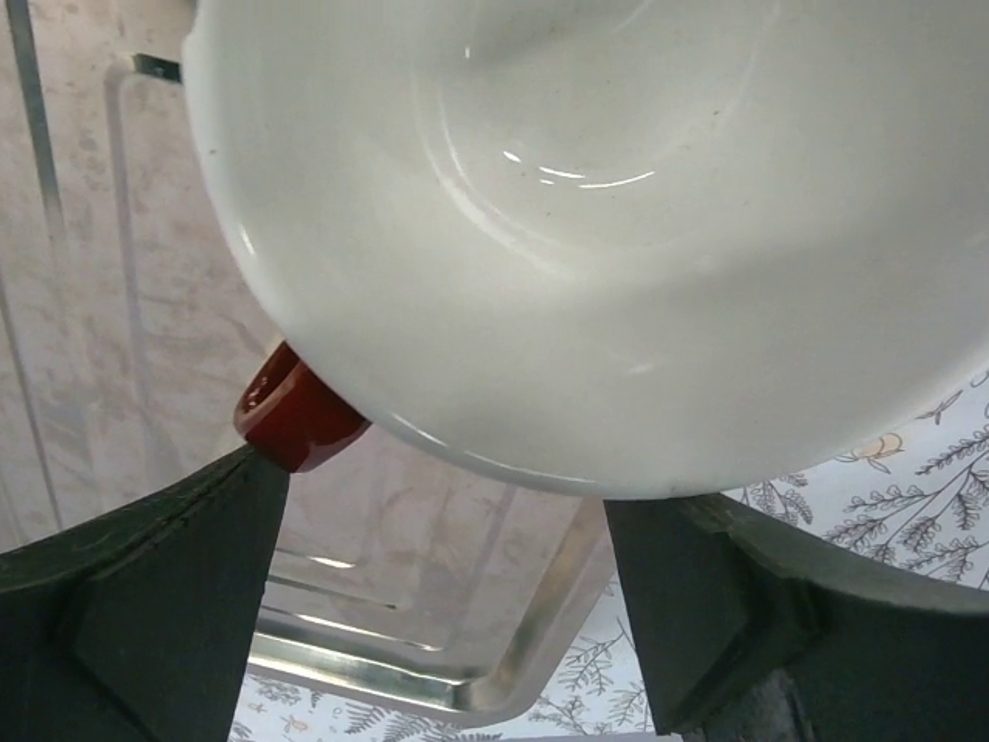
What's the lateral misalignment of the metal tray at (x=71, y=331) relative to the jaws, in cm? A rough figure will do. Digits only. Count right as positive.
-12
